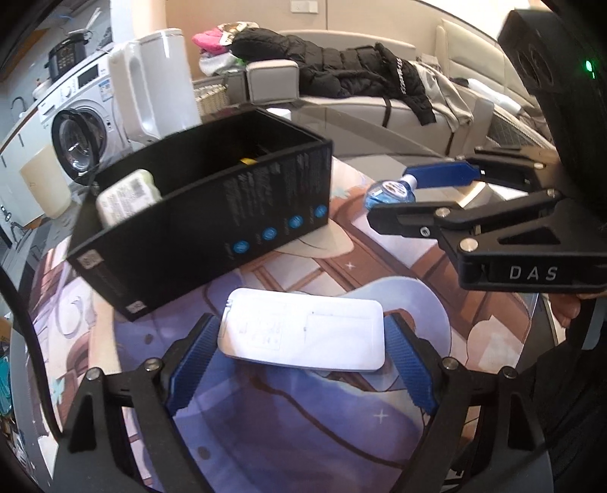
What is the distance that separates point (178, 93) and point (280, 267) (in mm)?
349

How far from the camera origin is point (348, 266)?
0.162 metres

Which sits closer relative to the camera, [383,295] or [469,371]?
[469,371]

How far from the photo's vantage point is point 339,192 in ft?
0.720

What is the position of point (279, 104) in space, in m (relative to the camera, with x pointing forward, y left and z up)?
(0.480, 0.056, 0.356)

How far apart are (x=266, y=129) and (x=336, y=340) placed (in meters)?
0.188

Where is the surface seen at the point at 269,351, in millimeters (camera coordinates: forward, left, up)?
(106, 16, -48)

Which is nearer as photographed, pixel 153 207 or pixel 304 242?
pixel 153 207

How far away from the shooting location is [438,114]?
34.21 inches

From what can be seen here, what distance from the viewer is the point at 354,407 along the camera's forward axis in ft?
0.331

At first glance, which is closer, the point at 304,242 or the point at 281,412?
the point at 281,412

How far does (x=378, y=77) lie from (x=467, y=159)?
105.1cm

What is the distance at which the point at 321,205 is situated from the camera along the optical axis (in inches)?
6.61

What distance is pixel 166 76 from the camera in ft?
0.784

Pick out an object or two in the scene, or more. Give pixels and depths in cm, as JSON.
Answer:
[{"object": "flat white box", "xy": [304, 334], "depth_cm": 11.1}]

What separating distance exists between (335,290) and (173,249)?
0.341ft

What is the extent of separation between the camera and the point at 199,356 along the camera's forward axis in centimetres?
8.5

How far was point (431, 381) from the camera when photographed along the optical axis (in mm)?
61
